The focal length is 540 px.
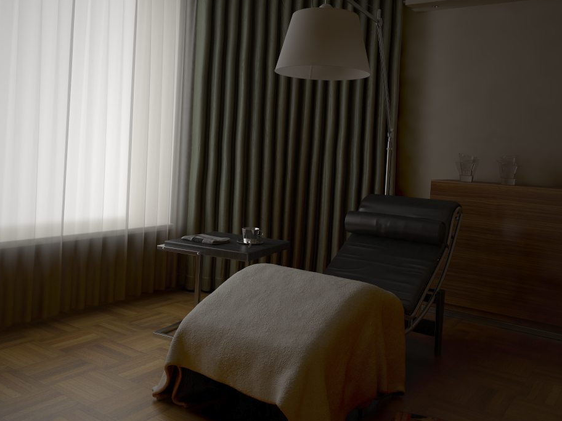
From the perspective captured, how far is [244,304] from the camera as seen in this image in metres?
2.18

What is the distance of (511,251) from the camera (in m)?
3.44

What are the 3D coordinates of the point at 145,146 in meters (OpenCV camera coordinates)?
(-0.88, -0.41, 3.50)

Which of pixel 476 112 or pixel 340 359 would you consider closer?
pixel 340 359

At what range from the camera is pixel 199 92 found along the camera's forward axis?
375 centimetres

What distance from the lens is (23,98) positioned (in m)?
2.81

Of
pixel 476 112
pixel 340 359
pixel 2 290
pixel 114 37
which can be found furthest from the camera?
pixel 476 112

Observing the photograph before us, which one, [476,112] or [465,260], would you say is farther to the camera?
[476,112]

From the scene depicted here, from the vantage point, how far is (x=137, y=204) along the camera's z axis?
355 cm

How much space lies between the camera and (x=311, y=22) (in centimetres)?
235

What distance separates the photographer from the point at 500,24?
379 centimetres

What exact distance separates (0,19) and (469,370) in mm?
2931

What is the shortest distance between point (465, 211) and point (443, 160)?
2.06ft

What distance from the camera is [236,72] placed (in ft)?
12.6

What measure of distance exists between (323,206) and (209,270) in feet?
3.15

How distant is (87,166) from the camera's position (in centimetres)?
317

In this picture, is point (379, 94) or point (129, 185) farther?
point (379, 94)

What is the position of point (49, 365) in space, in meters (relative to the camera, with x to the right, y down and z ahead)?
(-1.05, 0.71, 2.52)

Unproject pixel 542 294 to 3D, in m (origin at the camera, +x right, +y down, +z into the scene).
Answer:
(1.58, 0.50, 3.36)

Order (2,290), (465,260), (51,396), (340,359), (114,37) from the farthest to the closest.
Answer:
(465,260) → (114,37) → (2,290) → (51,396) → (340,359)

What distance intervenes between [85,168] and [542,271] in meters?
2.80

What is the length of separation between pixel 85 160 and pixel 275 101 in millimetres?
1439

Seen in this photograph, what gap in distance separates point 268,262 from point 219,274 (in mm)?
384
